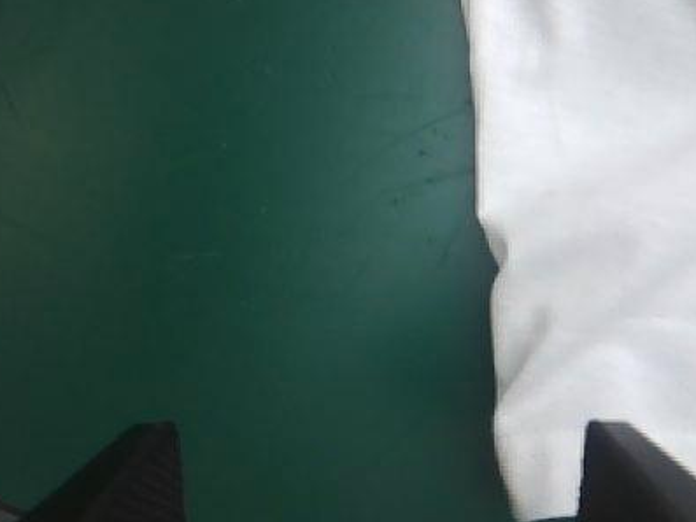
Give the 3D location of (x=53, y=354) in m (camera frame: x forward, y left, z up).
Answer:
(0.272, 0.091, -0.029)

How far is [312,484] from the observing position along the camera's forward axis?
255 millimetres

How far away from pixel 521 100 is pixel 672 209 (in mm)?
50

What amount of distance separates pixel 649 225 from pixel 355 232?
0.268 feet

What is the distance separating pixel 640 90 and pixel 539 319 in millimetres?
69

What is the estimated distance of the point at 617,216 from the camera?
23.6cm

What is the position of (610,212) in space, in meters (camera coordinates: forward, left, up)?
(0.236, -0.072, 0.013)

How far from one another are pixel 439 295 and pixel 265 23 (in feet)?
0.31

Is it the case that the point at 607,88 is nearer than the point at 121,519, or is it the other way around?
the point at 121,519

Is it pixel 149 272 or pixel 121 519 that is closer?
pixel 121 519

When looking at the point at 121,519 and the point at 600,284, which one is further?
the point at 600,284

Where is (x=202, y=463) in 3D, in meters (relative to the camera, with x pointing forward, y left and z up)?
(0.262, 0.044, -0.061)

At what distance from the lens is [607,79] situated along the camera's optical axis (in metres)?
0.24

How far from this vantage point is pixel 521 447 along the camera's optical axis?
0.23 metres

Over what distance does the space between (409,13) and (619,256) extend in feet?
0.30

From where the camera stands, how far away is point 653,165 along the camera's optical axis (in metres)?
0.23

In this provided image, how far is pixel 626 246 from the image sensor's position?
23.5 centimetres

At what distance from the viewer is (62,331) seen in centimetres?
27.1

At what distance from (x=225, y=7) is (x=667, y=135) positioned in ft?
0.43

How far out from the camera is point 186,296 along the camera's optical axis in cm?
26.3

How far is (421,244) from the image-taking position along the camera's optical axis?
0.815 ft
